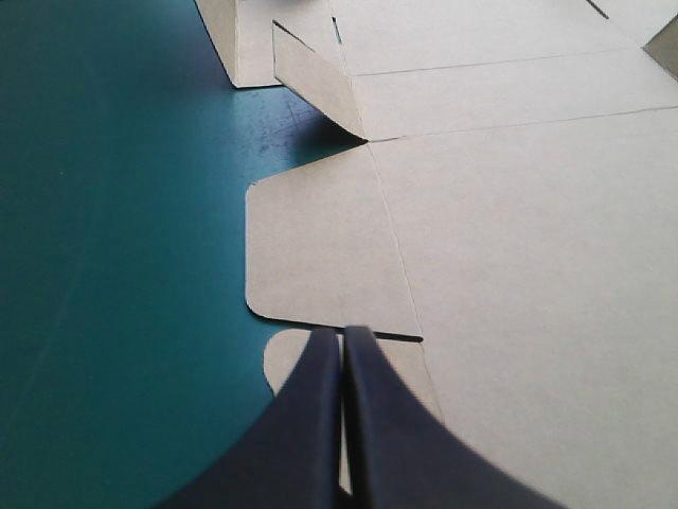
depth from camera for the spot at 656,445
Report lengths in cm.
In this image, the depth of the spot at 656,445 is roughly 24.9 centimeters.
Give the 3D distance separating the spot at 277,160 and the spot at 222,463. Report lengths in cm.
The estimated distance from the spot at 222,463 to the spot at 277,160 is 34.9 centimeters.
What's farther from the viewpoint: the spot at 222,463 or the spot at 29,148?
Looking at the spot at 222,463 and the spot at 29,148, the one further back is the spot at 29,148.
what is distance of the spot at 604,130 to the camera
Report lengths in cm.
The distance from the camera to the spot at 604,130 is 41.3 centimeters.
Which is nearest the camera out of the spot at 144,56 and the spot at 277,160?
Looking at the spot at 144,56 and the spot at 277,160, the camera sits closer to the spot at 277,160.
